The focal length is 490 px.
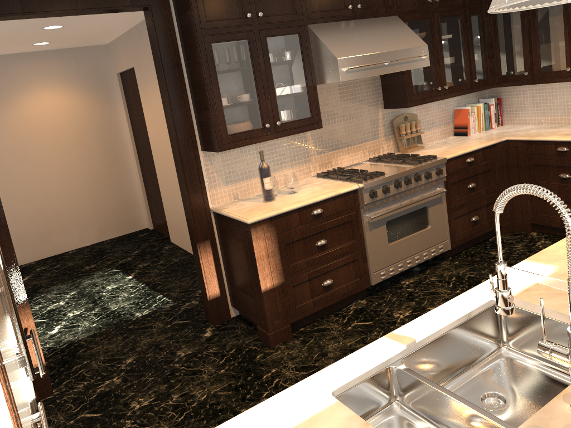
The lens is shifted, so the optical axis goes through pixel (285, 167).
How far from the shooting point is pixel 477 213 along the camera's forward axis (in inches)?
175

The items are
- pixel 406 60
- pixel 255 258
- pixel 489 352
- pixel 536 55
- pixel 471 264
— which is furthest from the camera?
pixel 536 55

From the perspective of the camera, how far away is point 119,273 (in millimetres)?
5326

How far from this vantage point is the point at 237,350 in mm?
3370

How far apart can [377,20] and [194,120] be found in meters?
1.71

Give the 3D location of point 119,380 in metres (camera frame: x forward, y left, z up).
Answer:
(3.25, 1.10, -1.40)

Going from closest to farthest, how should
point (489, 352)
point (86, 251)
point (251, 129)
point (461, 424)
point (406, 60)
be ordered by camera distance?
point (461, 424), point (489, 352), point (251, 129), point (406, 60), point (86, 251)

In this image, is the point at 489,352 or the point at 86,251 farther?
the point at 86,251

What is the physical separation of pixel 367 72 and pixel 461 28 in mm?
1529

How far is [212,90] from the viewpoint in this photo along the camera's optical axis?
131 inches

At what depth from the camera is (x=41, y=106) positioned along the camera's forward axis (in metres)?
6.23

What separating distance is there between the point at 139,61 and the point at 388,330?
3984 mm

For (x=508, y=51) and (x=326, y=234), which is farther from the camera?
(x=508, y=51)

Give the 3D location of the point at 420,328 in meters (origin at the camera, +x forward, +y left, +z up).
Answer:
(1.58, -0.43, -0.52)

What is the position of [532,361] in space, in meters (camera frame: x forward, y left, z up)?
(1.66, -0.83, -0.65)

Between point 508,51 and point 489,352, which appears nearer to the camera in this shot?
point 489,352

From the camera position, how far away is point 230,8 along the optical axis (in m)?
3.37

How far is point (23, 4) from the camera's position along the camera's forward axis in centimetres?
297

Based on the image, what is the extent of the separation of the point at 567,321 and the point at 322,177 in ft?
8.74

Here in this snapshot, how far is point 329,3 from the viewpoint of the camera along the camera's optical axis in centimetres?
381

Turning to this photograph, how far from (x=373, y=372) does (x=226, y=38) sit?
2.52 meters

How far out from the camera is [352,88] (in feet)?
14.3

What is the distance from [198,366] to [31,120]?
437 cm
